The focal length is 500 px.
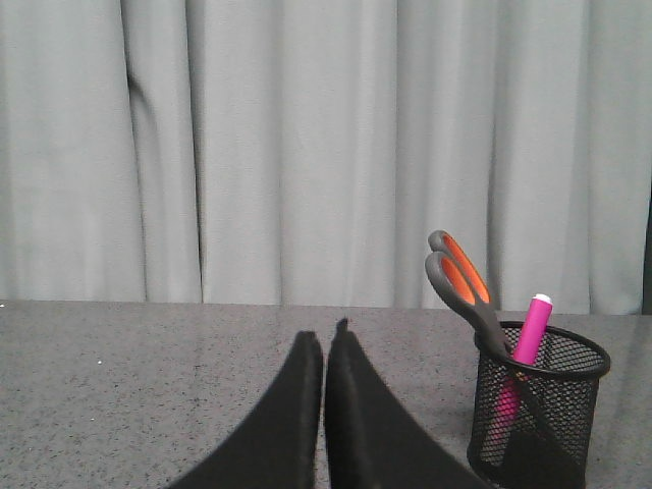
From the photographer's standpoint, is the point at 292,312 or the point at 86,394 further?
the point at 292,312

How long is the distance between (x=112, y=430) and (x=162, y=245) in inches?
12.06

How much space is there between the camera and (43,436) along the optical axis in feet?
1.250

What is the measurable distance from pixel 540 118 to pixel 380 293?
12.50 inches

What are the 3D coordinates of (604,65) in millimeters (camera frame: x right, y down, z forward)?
(381, -218, 696)

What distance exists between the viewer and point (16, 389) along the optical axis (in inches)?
17.43

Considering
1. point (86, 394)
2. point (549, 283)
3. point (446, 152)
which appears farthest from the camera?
point (549, 283)

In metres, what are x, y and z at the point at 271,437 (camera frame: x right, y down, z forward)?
(-0.008, 0.030, 0.071)

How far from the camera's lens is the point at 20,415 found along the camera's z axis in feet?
1.331

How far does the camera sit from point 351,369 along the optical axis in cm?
9.2

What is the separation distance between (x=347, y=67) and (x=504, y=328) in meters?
0.387

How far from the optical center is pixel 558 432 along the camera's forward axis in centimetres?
32.1

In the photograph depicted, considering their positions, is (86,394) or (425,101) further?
(425,101)

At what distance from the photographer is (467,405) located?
0.457m

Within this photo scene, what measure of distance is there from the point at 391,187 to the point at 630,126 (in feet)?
1.153

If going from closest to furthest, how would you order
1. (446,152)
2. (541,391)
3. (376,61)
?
(541,391) < (376,61) < (446,152)

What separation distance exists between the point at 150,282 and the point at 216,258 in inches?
3.79

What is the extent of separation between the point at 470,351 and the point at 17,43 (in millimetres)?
643

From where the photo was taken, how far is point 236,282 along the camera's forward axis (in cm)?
67.4

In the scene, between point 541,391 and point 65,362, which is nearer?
point 541,391

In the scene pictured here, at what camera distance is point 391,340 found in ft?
1.937

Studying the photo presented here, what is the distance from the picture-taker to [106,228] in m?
0.645

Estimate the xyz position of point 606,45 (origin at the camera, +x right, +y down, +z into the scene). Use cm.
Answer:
(38.1, -24.4, 69.1)
